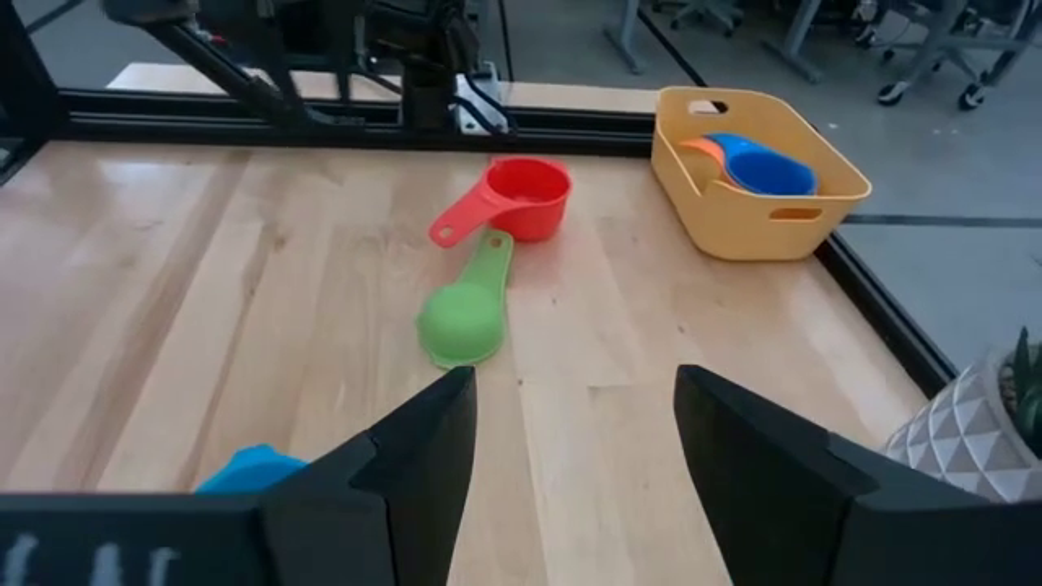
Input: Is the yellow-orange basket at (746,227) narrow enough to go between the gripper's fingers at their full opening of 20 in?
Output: Yes
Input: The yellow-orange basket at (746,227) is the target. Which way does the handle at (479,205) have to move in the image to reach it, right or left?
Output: Right
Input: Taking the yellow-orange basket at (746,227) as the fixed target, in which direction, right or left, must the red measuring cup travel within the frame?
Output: Right
